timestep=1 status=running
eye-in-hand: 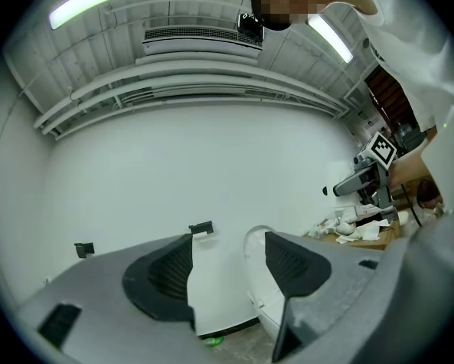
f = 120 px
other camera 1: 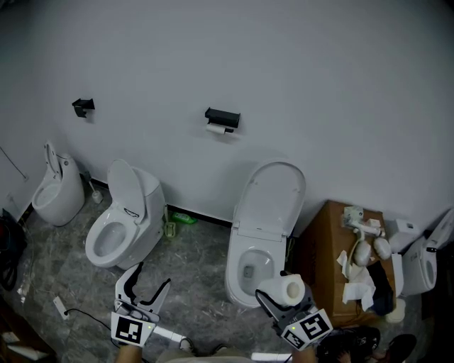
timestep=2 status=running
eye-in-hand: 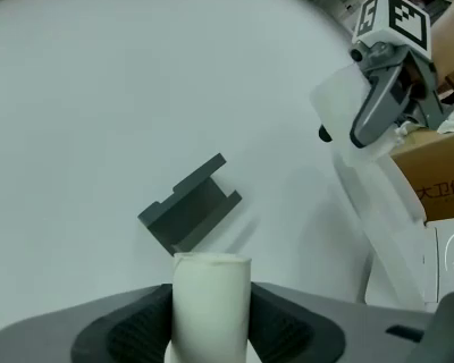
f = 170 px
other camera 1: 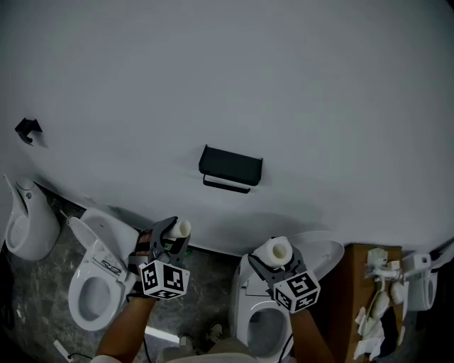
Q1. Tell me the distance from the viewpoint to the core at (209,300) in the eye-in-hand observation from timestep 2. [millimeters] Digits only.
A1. 85

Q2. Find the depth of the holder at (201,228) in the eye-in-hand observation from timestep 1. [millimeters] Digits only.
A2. 887

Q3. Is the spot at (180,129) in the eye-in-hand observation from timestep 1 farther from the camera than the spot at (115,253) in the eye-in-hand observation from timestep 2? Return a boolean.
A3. true

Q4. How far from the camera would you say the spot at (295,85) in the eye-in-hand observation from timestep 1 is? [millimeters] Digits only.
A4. 1209

